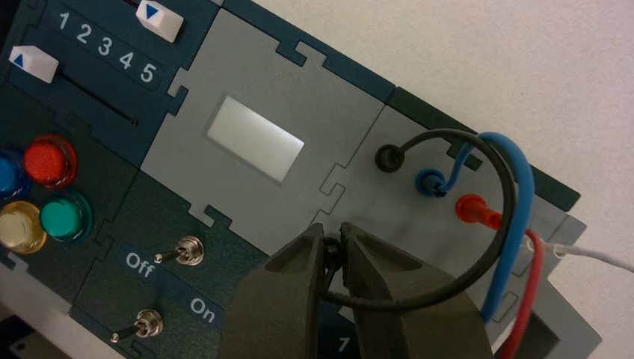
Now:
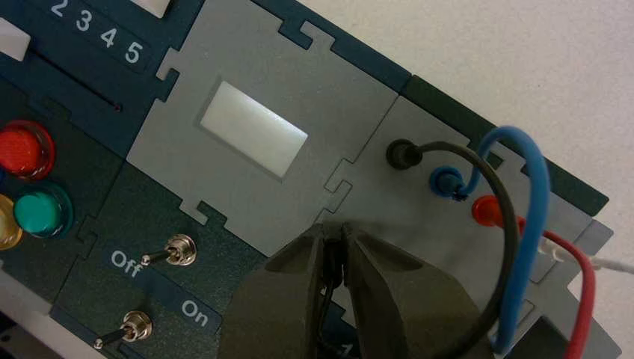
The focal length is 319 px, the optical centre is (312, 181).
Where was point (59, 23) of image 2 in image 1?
[84, 49]
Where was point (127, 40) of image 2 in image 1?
[142, 62]
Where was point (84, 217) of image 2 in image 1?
[102, 222]
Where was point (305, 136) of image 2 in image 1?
[301, 144]
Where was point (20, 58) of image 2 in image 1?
[49, 80]
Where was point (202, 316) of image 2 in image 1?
[209, 313]
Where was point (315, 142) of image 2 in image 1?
[310, 149]
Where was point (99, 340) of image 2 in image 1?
[116, 334]
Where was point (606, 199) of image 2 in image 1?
[578, 195]
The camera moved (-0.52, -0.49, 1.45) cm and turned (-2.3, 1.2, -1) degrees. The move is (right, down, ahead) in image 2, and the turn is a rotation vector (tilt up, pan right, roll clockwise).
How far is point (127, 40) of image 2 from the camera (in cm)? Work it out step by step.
In image 1: (142, 62)
Lens distortion: small
With the camera's turn undone = (142, 62) rotated by (2.3, -1.2, 1) degrees = (133, 43)
Parallax in x = 133 - 127 = 6 px, too small to triangulate
Depth ≈ 15.4 cm
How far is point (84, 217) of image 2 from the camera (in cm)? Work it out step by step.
In image 1: (102, 222)
Lens distortion: small
With the camera's turn undone = (102, 222) rotated by (2.3, -1.2, 1) degrees = (93, 206)
Parallax in y = 206 - 217 = -11 px
Pixels from centre = 206 - 181 = 25 px
Depth = (focal length · move down - pixels from centre · move ahead) / parallax = (319 · (-0.49) - 25 · 1.45) / (-11) = (-156.31 - 36.25) / (-11) = -192.56 / (-11) = 17.5 cm
